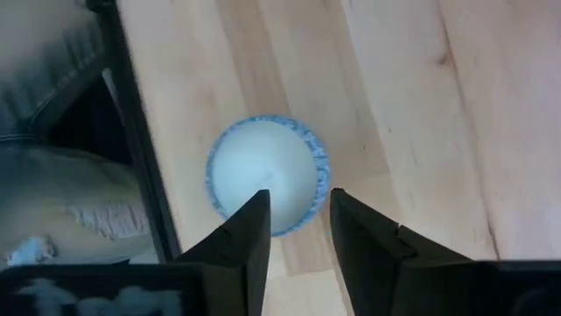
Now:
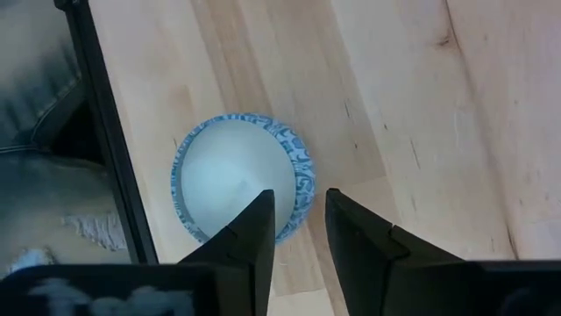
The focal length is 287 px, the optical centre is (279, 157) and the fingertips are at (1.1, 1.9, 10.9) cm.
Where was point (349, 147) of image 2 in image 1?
[358, 147]
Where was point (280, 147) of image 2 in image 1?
[304, 145]
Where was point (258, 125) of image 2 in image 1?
[287, 126]
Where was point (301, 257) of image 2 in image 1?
[312, 240]
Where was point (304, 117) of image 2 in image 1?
[320, 119]
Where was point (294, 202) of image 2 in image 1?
[314, 192]
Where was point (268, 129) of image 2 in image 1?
[295, 130]
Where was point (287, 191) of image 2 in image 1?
[309, 183]
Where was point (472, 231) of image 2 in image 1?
[458, 222]
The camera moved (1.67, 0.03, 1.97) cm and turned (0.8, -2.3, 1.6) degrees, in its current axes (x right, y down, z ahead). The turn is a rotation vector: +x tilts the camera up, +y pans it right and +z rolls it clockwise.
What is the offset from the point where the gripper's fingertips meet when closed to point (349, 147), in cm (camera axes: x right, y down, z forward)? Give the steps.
In image 1: (358, 147)
Lens distortion: small
Corrected for the turn = (358, 147) rotated by (-0.8, 2.3, -1.6) degrees = (370, 149)
Parallax in x = 370 - 349 = 21 px
Pixels from centre = 370 - 279 = 91 px
Depth = (focal length * move right - pixels from centre * move ahead) / parallax = (287 * 1.67 - 91 * 1.97) / 21 = (479.29 - 179.27) / 21 = 300.02 / 21 = 14.3 cm
Right of the camera = (x - centre x) * depth / focal length = (349 - 279) * 14.3 / 287 = 3.5 cm
Down from the camera = (y - centre y) * depth / focal length = (147 - 157) * 14.3 / 287 = -0.5 cm
From the fingertips = (right, down, depth) - fingertips = (3.5, -0.5, 14.3) - (1.1, 1.9, 10.9) = (2.4, -2.4, 3.4) cm
Is that point where the fingertips would close? no
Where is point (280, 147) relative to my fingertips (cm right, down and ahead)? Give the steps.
In image 1: (304, 145)
Lens distortion: small
Corrected for the turn = (304, 145) rotated by (-0.8, 2.3, -1.6) degrees = (315, 148)
Parallax in x = 315 - 280 = 35 px
Pixels from centre = 315 - 279 = 36 px
Depth = (focal length * move right - pixels from centre * move ahead) / parallax = (287 * 1.67 - 36 * 1.97) / 35 = (479.29 - 70.92) / 35 = 408.37 / 35 = 11.7 cm
Right of the camera = (x - centre x) * depth / focal length = (280 - 279) * 11.7 / 287 = 0.0 cm
Down from the camera = (y - centre y) * depth / focal length = (147 - 157) * 11.7 / 287 = -0.4 cm
From the fingertips = (right, down, depth) - fingertips = (0.0, -0.4, 11.7) - (1.1, 1.9, 10.9) = (-1.1, -2.3, 0.8) cm
Is that point where the fingertips would close? no
